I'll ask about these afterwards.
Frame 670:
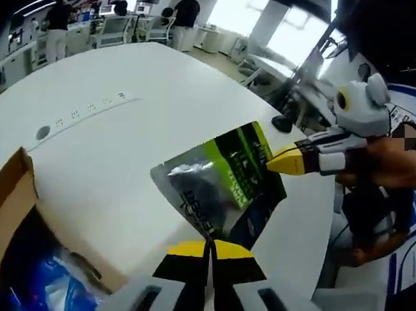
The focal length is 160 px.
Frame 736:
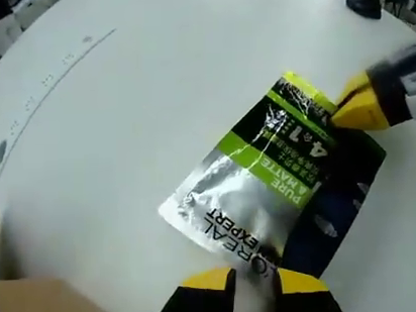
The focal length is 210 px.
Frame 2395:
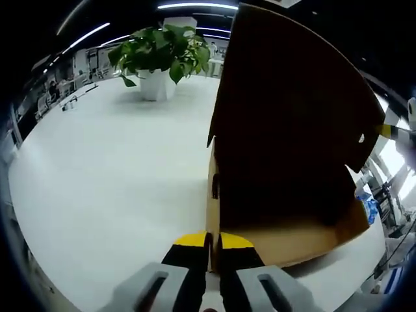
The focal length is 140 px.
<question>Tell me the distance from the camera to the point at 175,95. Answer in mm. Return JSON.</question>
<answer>{"result_mm": 482}</answer>
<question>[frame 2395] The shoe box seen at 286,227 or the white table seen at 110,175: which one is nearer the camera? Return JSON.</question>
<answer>{"result": "shoe box"}</answer>
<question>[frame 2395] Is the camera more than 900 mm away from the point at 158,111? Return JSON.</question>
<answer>{"result": false}</answer>
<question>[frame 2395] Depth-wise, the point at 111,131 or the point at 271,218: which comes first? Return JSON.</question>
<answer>{"result": "point at 271,218"}</answer>
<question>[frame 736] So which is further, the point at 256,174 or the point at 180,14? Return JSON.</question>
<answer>{"result": "point at 180,14"}</answer>
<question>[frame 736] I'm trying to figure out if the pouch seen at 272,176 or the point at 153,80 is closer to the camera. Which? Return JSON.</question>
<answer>{"result": "pouch seen at 272,176"}</answer>
